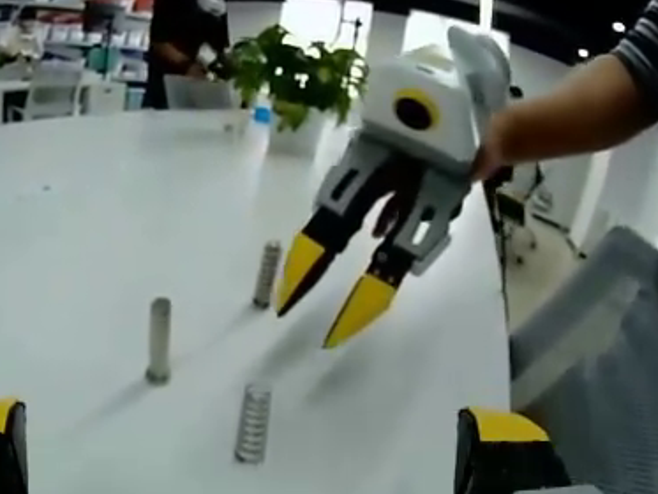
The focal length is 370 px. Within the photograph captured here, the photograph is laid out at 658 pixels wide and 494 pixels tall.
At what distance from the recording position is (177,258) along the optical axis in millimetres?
336

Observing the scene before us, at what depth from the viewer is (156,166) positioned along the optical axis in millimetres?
585

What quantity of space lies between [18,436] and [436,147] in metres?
0.231

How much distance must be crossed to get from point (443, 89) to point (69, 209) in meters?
0.415

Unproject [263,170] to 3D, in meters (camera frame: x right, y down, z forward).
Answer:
(-0.126, -0.150, 0.712)

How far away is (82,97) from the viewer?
2.272m

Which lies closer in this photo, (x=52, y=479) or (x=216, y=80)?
(x=52, y=479)

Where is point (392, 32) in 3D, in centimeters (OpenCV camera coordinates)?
(102.3, -293.5, 456.4)

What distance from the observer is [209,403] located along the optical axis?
19.9cm

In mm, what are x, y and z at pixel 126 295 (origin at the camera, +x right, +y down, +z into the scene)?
(-159, 40, 263)

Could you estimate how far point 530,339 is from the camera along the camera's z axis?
13.50 inches

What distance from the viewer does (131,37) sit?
3.653 m

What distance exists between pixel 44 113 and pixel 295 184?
8.135 feet

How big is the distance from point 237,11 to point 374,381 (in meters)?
6.283

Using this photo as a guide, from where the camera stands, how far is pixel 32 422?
0.446ft

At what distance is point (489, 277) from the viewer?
1.619ft

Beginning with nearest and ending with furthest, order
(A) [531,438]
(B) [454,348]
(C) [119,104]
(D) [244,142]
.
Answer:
(A) [531,438], (B) [454,348], (D) [244,142], (C) [119,104]

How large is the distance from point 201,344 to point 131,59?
4.847m

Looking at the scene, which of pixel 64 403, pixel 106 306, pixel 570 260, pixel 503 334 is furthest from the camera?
pixel 570 260

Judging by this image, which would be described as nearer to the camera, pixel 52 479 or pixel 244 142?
pixel 52 479

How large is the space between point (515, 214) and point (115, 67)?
435.4 cm

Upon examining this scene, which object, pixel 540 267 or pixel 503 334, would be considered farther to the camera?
pixel 540 267

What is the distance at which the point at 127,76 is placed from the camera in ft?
12.221
